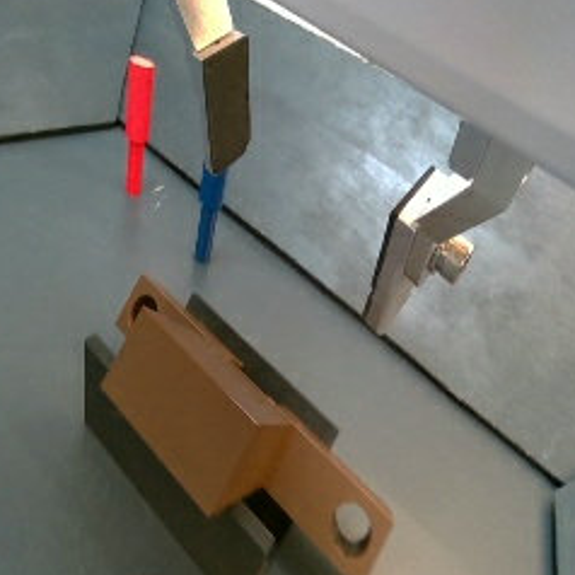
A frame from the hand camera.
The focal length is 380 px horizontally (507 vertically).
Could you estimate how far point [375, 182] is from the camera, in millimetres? Approximately 399 millimetres.
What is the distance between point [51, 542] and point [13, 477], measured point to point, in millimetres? I'd say 35 millimetres.
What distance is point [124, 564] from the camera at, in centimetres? Roughly 17.5 centimetres from the viewpoint.
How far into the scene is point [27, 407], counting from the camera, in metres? It's 0.208 metres away.
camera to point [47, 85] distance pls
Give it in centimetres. I'd estimate 40.7 centimetres.
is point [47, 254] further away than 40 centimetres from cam no
